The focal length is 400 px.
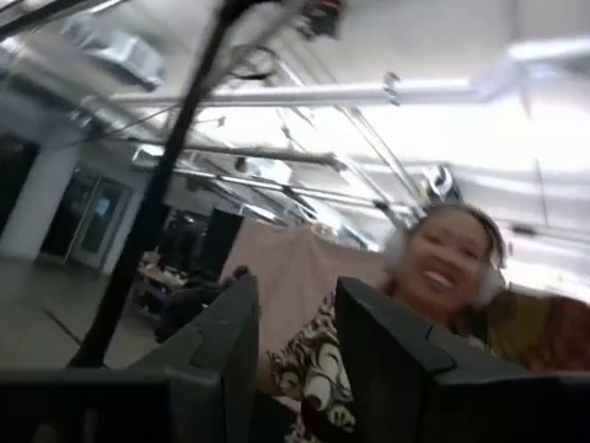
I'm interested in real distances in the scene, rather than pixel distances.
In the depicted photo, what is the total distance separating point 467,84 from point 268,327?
211.4 centimetres

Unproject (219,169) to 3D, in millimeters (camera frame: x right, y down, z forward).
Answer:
(-1024, -700, 5288)

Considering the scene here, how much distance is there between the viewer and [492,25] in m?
2.269

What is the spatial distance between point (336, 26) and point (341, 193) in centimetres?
228.2

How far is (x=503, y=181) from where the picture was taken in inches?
137.98

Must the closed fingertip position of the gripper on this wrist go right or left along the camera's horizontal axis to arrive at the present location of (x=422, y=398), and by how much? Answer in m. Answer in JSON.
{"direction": "right", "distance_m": 0.018}

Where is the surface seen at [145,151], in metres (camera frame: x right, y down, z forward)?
(-2.046, -0.948, 5.293)

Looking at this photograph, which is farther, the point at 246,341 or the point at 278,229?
the point at 278,229

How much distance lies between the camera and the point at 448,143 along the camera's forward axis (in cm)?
331.6

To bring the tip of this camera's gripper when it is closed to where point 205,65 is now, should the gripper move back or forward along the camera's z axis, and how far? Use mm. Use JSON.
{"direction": "forward", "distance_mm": 676}

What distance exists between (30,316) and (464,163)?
4.093m

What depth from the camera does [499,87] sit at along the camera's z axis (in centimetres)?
254.7

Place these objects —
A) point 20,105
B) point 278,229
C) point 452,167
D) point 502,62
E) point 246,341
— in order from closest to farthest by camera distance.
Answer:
point 246,341, point 502,62, point 278,229, point 452,167, point 20,105

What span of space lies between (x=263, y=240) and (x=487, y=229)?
251.9 cm

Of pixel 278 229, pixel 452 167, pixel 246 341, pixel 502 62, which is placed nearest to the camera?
pixel 246 341

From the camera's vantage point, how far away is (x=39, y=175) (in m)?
4.483

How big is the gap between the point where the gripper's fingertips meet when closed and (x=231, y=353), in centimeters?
4.8

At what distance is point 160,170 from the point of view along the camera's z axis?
757mm

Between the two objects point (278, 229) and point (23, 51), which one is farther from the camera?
point (23, 51)

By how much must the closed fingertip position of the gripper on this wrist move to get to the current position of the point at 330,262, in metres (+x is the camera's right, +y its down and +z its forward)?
(0.236, 0.269, 2.711)

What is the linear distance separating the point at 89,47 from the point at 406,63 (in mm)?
2705

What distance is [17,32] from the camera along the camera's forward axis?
2.684 m

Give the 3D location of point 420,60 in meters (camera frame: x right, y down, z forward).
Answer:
(0.817, -1.049, 2.671)

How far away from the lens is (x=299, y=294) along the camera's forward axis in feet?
9.381

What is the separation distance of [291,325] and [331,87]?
1.827m

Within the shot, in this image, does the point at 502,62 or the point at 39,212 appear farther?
the point at 39,212

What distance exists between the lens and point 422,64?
2.689m
